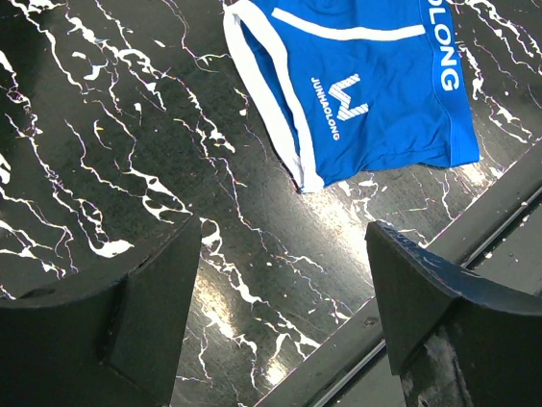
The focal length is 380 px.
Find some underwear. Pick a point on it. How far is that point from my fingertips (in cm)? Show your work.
Where the fingertips would meet: at (285, 228), depth ≈ 14.9 cm
Underwear: at (341, 45), depth ≈ 33.1 cm
Ahead = object depth − fingertip depth = 33.1 − 14.9 = 18.2 cm
Right of the fingertips ≈ 4.7 cm
Down from the fingertips ≈ -13.8 cm
Straight-line distance = √(ahead² + right² + down²) = √(18.2² + 4.7² + (-13.8)²) = 23.3 cm
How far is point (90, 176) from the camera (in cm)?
31.3
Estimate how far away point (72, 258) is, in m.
0.306
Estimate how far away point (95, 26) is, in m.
0.324
